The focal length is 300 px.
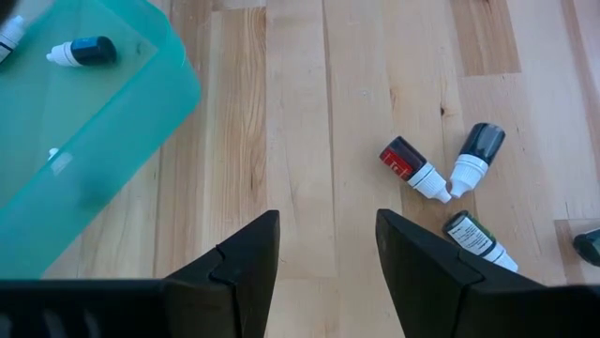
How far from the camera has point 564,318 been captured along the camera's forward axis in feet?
0.122

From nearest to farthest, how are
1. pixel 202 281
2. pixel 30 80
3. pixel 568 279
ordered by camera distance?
pixel 202 281, pixel 568 279, pixel 30 80

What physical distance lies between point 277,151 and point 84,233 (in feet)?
0.478

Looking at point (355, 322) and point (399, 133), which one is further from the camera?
point (399, 133)

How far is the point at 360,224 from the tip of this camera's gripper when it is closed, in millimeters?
89

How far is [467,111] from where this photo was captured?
204 millimetres

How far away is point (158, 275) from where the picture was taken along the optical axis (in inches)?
7.79

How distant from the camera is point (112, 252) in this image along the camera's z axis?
0.670 feet

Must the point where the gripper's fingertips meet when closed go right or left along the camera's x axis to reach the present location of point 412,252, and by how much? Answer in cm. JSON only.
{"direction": "right", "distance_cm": 1.8}

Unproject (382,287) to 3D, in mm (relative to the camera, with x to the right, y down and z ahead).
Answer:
(49, 70, 184)

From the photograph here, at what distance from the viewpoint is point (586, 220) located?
0.182 meters

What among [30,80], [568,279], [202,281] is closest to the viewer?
[202,281]

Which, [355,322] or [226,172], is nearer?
[355,322]

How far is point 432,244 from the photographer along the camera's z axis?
7.6cm

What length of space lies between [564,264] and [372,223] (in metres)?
0.114

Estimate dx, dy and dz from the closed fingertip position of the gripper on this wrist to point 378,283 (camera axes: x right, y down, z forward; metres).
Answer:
(0.037, 0.049, 0.075)

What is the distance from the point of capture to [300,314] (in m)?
0.185

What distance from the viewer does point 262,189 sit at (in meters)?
0.204

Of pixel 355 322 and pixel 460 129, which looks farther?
pixel 460 129

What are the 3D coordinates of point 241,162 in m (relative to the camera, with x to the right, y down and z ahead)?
(-0.042, -0.006, 0.210)

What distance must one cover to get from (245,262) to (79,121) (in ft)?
0.759

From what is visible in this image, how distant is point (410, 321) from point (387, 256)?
0.019 metres

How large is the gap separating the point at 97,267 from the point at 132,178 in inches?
2.47

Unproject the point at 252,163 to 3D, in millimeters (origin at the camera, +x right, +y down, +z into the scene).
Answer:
(-34, -6, 209)

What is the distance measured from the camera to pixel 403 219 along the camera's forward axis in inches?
3.73

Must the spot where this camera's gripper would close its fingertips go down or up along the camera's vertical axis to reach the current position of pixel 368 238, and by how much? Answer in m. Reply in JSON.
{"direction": "down", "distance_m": 0.022}

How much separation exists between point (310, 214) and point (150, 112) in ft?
0.388
